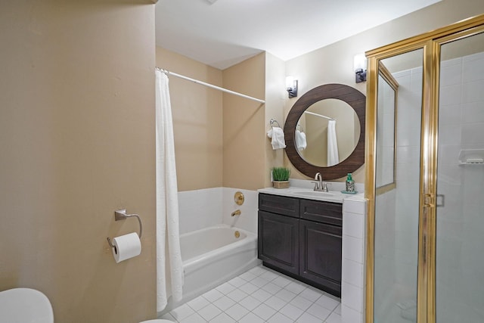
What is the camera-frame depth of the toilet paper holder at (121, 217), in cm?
125.8
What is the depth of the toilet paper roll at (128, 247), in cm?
118.8
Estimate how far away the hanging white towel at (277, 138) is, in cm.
265.0
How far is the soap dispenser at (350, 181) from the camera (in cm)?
221.1
